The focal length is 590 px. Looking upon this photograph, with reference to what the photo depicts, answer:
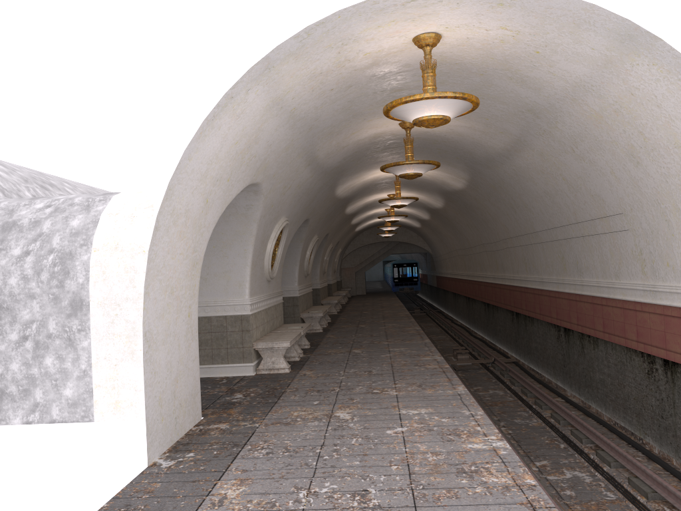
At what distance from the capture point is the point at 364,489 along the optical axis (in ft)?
14.2

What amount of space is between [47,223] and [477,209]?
11.4 metres

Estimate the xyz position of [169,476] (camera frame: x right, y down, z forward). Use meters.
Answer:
(-1.40, 1.81, 4.83)

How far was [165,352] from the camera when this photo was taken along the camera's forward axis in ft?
18.6

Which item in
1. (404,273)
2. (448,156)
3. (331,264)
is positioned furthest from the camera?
(404,273)

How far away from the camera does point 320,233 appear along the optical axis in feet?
59.1

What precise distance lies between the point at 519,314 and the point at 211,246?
29.6 ft

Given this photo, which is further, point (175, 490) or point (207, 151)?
point (207, 151)

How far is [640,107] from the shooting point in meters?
6.04

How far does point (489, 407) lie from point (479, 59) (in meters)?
6.87

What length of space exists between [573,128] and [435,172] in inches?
274

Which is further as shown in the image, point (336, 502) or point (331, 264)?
point (331, 264)

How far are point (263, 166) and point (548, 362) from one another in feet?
27.3

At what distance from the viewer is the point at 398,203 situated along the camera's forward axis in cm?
1449

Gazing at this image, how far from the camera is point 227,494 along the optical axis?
4355 mm

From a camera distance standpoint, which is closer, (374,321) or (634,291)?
(634,291)

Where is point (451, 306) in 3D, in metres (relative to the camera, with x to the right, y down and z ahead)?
(5.46, 2.51, 29.09)

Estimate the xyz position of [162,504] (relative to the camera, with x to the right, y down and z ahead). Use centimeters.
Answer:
(-128, 179, 423)

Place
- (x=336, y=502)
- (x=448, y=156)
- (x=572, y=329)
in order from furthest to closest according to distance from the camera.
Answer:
(x=448, y=156)
(x=572, y=329)
(x=336, y=502)

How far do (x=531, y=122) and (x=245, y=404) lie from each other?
5.45 m

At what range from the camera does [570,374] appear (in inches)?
448

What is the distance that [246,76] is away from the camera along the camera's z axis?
521cm

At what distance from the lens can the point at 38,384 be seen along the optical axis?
271 inches
